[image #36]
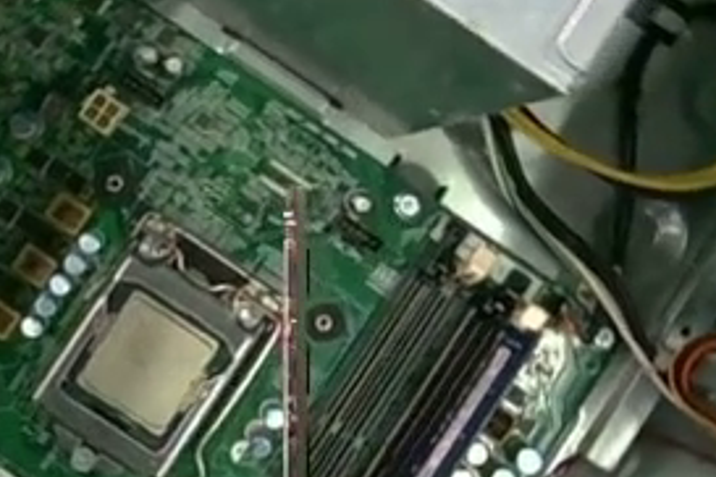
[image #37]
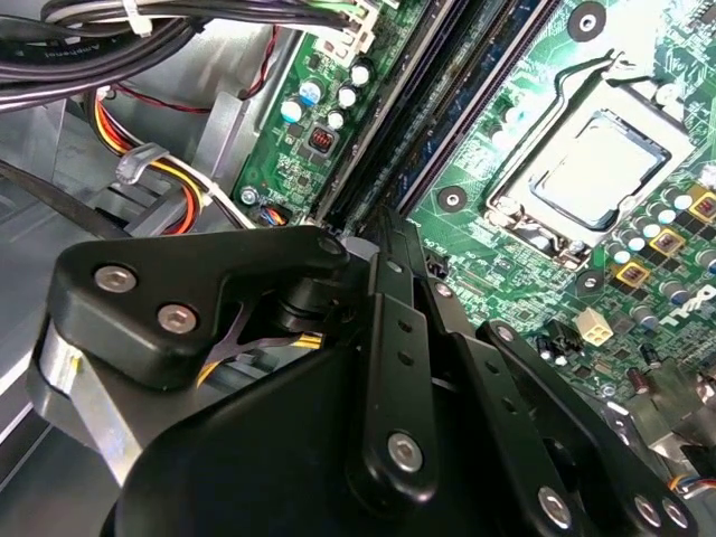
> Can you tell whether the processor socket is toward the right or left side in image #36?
Left.
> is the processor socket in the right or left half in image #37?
Right.
